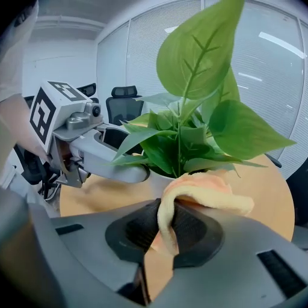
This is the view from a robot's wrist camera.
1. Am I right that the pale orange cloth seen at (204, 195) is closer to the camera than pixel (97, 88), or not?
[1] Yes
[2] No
1
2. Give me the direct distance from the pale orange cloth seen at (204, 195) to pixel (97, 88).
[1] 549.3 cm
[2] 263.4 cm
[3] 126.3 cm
2
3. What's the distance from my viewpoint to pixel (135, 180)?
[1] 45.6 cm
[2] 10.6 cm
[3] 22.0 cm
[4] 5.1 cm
2
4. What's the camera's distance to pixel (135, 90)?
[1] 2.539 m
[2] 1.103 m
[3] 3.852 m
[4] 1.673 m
2
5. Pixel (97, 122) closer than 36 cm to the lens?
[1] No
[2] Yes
2
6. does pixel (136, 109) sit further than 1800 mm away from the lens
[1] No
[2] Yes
1
